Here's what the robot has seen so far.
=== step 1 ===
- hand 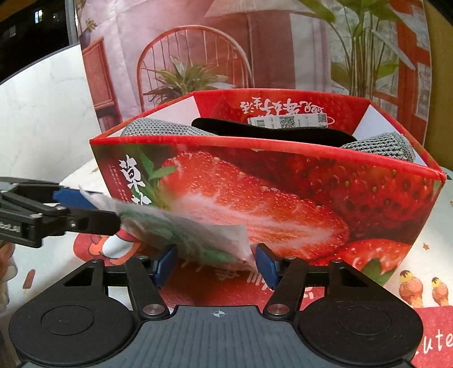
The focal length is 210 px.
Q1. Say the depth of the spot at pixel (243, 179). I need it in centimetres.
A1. 13.5 centimeters

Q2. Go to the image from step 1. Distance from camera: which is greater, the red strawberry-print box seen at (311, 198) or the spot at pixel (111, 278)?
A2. the red strawberry-print box seen at (311, 198)

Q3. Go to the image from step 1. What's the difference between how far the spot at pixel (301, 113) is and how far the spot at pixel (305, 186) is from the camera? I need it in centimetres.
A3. 16.6 centimeters

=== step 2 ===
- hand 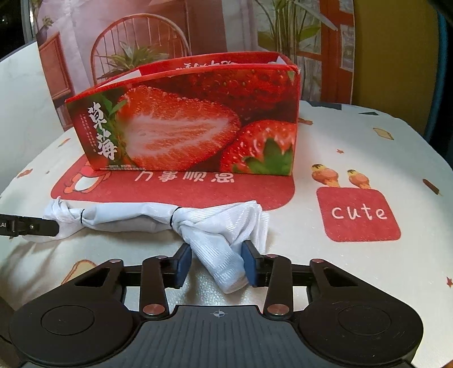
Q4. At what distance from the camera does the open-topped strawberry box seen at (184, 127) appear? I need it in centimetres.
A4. 22.4 centimeters

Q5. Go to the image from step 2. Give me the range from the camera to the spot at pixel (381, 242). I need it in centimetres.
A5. 15.6 centimeters

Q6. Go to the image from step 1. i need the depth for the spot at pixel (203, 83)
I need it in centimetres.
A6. 54.4 centimeters

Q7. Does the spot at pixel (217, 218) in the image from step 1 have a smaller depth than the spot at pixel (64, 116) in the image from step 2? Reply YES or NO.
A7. YES

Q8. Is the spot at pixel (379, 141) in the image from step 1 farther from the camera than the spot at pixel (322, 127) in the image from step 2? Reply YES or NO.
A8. NO

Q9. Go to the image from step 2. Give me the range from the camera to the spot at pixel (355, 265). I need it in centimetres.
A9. 14.7 centimeters

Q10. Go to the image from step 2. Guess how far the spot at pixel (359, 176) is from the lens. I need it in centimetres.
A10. 22.8 centimeters

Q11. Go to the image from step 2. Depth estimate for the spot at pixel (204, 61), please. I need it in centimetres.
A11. 35.1 centimeters

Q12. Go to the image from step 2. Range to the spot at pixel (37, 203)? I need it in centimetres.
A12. 26.4 centimeters

